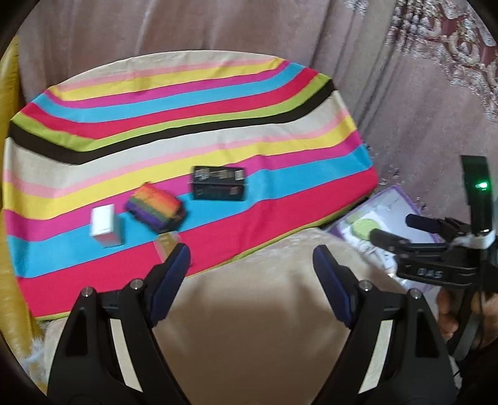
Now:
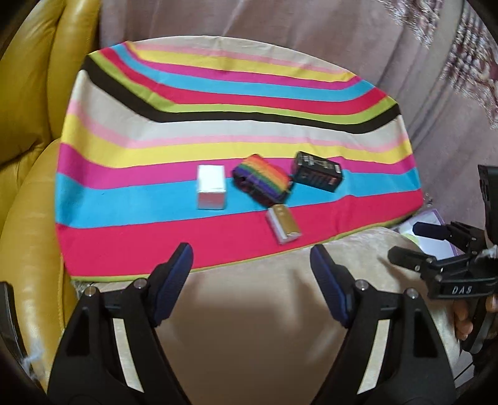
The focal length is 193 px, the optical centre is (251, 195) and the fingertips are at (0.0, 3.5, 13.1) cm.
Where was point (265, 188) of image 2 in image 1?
[150, 219]
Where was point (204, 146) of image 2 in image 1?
[111, 181]
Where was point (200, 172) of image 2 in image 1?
[94, 215]
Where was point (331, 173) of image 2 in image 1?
[229, 183]
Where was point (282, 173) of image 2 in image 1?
[169, 197]
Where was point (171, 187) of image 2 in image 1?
[85, 230]
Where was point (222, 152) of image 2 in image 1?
[126, 184]
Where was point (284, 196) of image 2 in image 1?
[170, 222]
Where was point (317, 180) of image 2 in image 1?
[216, 194]
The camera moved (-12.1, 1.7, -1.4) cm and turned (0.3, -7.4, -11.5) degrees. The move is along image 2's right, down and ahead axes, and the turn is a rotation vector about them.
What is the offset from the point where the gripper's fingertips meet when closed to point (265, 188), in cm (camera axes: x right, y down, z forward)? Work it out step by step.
In image 1: (150, 219)
Lens distortion: too large to triangulate
Depth ≈ 24.7 cm
Right of the camera = (x − centre x) × depth / focal length = (265 − 251) × 24.7 / 193 = 1.8 cm
Down from the camera = (y − centre y) × depth / focal length = (188 − 195) × 24.7 / 193 = -0.9 cm
Offset = (right, down, depth) − fingertips = (1.8, -0.9, 24.7) − (0.0, 3.5, 13.1) = (1.8, -4.4, 11.6) cm
Would closing now pinch that exact spot? no
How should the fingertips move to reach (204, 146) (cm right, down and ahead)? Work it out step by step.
In image 1: (111, 181)
Lens distortion: too large to triangulate
Depth ≈ 32.3 cm
Right of the camera ≈ -8.4 cm
Down from the camera ≈ -8.6 cm
Offset = (right, down, depth) − fingertips = (-8.4, -8.6, 32.3) − (0.0, 3.5, 13.1) = (-8.4, -12.1, 19.2) cm
Would closing now pinch that exact spot? no
